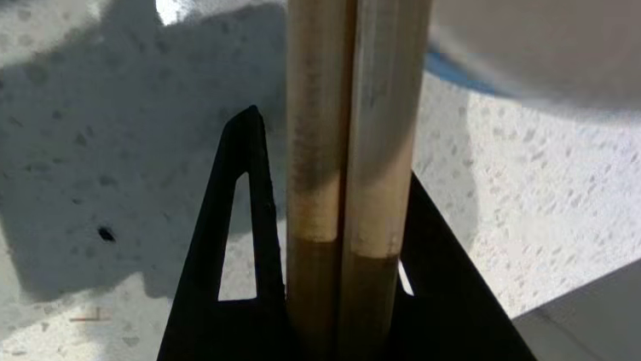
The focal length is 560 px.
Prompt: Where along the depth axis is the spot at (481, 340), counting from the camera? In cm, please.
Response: 7.9

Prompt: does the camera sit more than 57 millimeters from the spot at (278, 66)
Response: Yep

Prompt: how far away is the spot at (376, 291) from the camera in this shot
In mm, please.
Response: 78

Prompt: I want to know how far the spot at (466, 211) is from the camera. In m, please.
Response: 0.185

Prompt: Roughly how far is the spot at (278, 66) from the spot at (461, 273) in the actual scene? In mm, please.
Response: 62

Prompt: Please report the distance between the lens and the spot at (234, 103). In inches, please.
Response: 4.9

